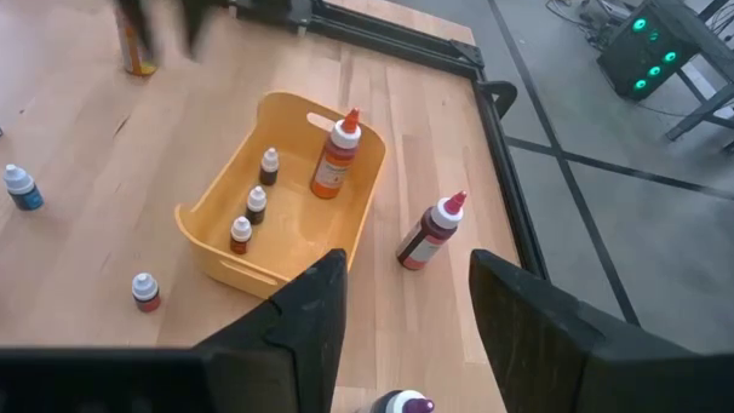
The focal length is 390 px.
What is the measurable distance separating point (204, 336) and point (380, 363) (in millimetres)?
157

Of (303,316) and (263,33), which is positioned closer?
(303,316)

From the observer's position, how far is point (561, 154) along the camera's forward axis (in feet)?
7.438

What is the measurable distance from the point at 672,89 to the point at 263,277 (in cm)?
407.5

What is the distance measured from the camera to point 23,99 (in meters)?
0.399

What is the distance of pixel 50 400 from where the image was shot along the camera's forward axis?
0.122ft

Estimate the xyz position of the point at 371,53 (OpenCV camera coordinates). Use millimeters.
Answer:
(7, -259, 666)

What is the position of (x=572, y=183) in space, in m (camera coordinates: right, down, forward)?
(1.100, -0.124, 2.119)

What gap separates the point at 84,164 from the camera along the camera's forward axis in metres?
0.380

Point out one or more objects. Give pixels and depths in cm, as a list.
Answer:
- red nozzle [350,121]: 37.9 cm
- dark red squeeze bottle [428,231]: 38.4 cm
- tray [207,251]: 30.0 cm

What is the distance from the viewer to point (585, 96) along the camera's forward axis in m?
2.848

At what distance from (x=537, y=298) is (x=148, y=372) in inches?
2.55

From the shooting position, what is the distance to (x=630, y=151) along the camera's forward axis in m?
2.537

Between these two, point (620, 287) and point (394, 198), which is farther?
point (620, 287)

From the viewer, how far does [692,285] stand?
1.916 meters

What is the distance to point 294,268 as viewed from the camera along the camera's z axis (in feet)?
1.263

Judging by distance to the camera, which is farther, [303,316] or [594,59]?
[594,59]

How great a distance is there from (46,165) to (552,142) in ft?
7.953
